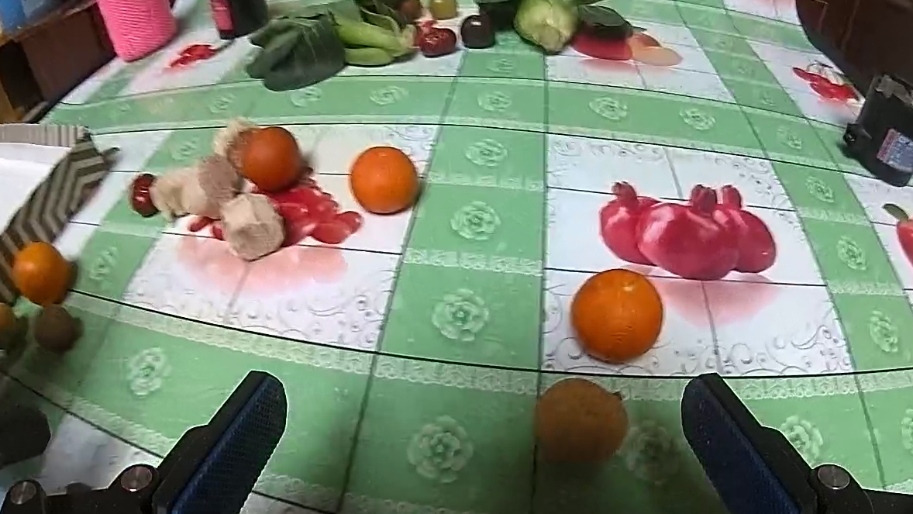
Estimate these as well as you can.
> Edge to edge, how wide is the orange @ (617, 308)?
about 0.031m
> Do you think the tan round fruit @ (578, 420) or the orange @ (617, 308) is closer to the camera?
the tan round fruit
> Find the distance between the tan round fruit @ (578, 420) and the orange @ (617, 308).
about 0.040m
